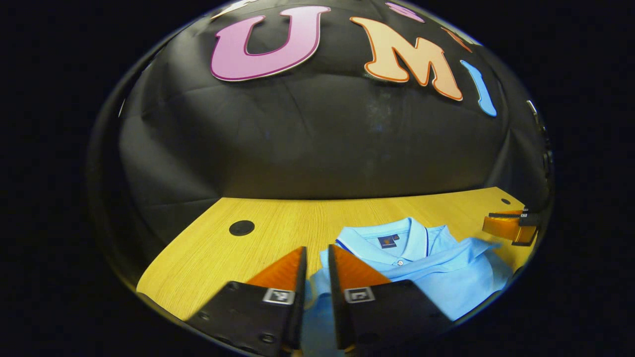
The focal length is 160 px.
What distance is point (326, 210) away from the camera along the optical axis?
323 mm

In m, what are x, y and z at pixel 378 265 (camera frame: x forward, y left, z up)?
(0.165, -0.078, -0.120)

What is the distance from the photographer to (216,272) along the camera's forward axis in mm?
156

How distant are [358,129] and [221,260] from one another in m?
0.377

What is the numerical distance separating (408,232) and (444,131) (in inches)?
12.42

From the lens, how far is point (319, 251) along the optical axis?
21.3 centimetres

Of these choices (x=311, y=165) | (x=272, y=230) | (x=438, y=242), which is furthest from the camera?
(x=311, y=165)

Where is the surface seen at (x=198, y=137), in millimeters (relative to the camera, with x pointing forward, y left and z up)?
(310, 307, 133)

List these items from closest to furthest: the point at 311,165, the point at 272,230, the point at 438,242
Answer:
1. the point at 438,242
2. the point at 272,230
3. the point at 311,165

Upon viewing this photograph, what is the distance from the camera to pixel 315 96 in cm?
28.8

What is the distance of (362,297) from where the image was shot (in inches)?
2.42

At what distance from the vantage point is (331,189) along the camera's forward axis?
0.369 metres

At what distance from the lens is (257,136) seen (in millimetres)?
322

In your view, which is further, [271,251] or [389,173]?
[389,173]

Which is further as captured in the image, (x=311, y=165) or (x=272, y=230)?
(x=311, y=165)

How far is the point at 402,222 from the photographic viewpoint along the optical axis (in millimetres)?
242

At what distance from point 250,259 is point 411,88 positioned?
50.6 cm

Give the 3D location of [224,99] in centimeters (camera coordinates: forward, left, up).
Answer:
(27.9, 22.0, 22.3)

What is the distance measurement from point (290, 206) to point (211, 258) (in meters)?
0.212

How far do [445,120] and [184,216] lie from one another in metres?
0.815

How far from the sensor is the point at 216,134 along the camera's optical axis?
31.3 centimetres

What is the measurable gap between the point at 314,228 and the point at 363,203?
0.467ft

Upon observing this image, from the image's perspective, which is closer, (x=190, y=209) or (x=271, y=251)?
(x=271, y=251)
